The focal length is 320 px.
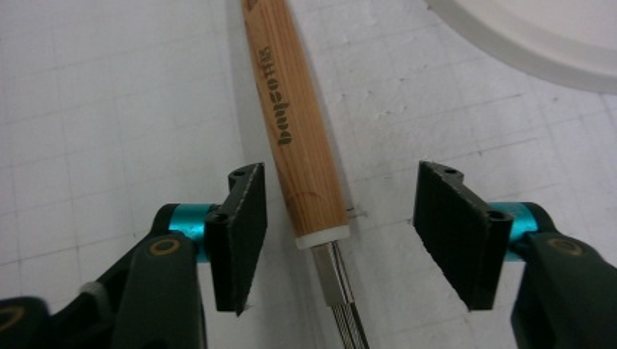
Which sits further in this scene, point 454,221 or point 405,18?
point 405,18

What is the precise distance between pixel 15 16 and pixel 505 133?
0.218 metres

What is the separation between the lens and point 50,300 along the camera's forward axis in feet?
0.400

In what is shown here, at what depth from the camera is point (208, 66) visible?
0.135 m

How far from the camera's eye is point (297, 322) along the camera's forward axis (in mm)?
118

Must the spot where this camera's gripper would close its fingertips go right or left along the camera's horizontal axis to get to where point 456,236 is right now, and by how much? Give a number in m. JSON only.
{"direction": "right", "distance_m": 0.027}

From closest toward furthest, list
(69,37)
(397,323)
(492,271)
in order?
(492,271)
(397,323)
(69,37)

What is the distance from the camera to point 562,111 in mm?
128

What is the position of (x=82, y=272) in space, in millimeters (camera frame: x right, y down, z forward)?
(-89, 39, 123)

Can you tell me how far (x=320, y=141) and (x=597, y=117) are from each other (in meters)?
0.115

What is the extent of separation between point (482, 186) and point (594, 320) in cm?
8.4

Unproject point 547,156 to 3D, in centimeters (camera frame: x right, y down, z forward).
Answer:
(9.6, -0.7, 12.5)

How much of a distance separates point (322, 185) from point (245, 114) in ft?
0.166

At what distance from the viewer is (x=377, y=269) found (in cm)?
12.0

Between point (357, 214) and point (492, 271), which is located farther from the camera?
point (357, 214)

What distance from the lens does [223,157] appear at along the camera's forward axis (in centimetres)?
12.9

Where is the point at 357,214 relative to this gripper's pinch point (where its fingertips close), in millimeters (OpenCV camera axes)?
(10, 9, 11)

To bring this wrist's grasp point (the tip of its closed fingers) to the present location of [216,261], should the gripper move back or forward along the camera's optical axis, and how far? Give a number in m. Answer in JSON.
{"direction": "back", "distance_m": 0.044}

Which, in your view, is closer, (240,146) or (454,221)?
(454,221)

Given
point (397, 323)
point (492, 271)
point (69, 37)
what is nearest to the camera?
point (492, 271)

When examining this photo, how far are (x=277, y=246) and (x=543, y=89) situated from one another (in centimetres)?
12.6

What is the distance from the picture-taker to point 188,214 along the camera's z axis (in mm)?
75

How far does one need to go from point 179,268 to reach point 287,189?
5.3 centimetres

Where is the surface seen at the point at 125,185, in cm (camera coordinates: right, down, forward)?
(-7.4, 0.5, 12.8)

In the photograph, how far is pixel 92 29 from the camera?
139 millimetres

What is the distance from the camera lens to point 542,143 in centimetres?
12.6

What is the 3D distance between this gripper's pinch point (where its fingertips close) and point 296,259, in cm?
3.1
